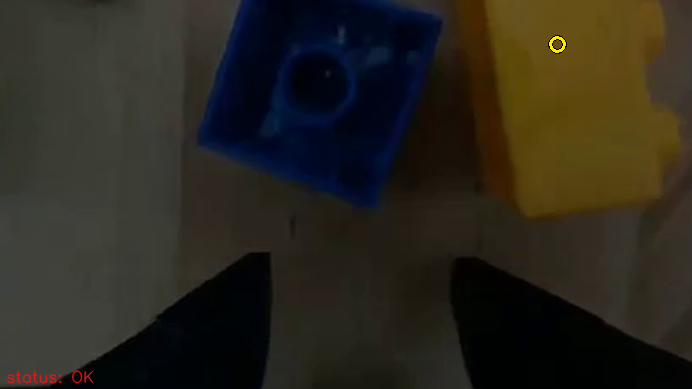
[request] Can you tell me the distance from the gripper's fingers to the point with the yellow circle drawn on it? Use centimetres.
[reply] 5.7
